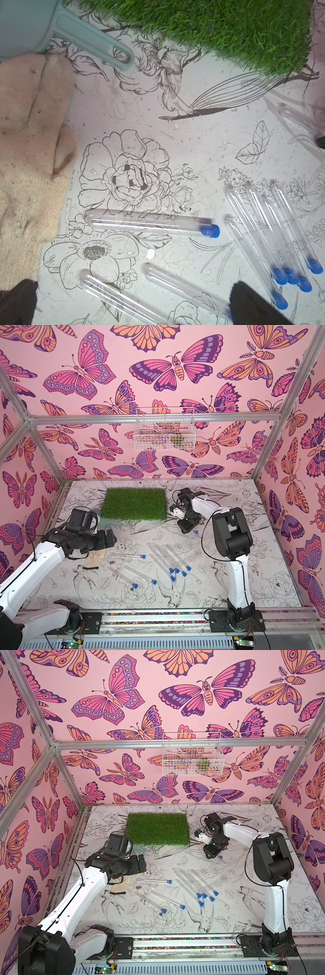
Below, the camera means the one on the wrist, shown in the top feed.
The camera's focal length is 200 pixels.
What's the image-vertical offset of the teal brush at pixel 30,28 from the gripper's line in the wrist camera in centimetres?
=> up 11.8 centimetres
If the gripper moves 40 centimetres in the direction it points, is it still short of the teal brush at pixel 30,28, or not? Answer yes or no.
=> no
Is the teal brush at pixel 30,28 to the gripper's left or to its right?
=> left
